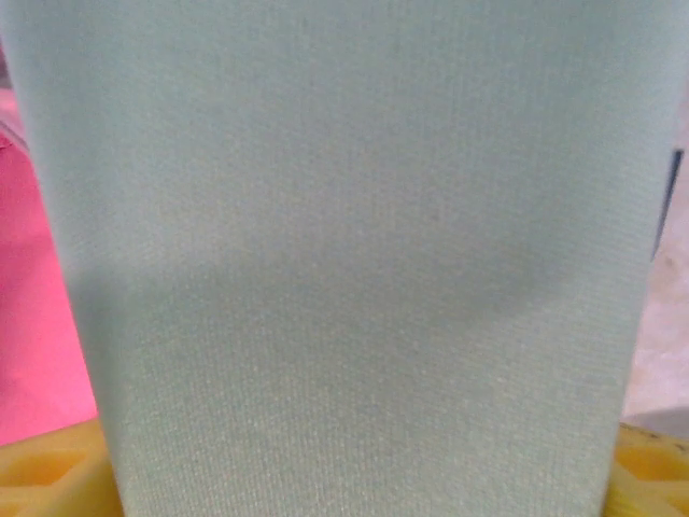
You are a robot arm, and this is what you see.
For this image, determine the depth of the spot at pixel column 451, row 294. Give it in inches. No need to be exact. 2 in
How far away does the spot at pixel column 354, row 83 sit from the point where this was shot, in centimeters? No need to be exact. 5 cm
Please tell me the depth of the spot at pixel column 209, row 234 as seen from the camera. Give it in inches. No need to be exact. 2 in
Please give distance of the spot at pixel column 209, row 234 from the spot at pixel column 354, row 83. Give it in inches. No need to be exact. 1 in
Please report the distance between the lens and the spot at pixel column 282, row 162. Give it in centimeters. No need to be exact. 5 cm
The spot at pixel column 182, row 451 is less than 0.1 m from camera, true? Yes
